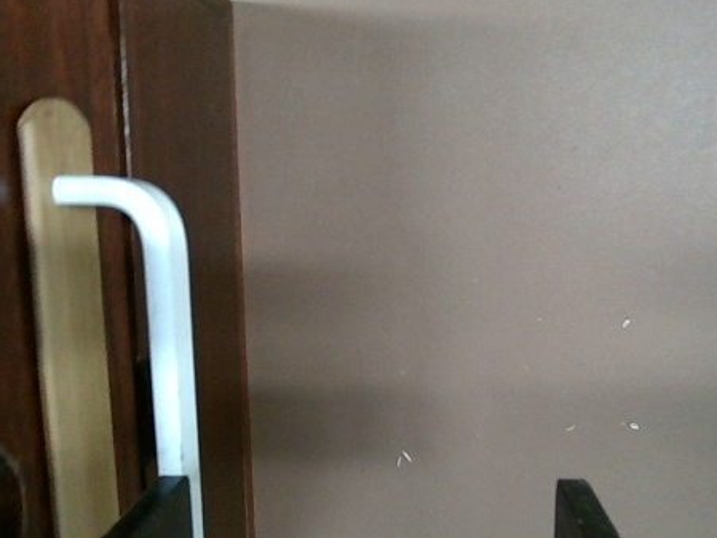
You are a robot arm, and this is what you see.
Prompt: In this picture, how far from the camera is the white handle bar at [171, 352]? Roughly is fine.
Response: I'd say 17 centimeters.

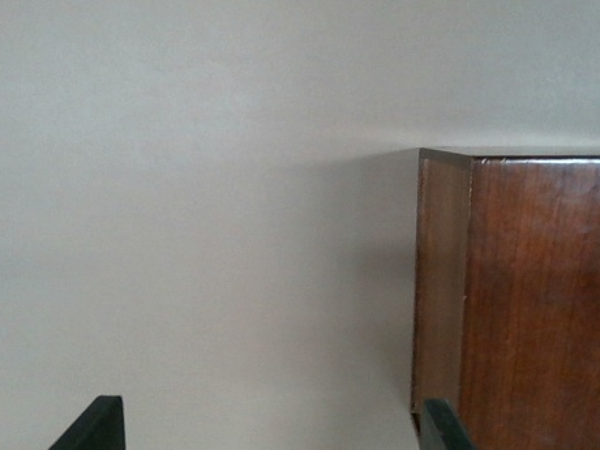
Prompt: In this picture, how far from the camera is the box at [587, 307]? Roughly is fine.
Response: I'd say 41 centimeters.

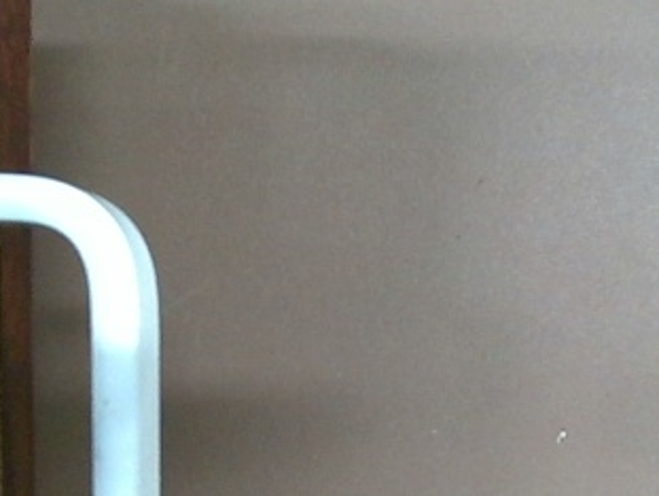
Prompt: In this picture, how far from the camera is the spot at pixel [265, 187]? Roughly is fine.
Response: I'd say 29 centimeters.

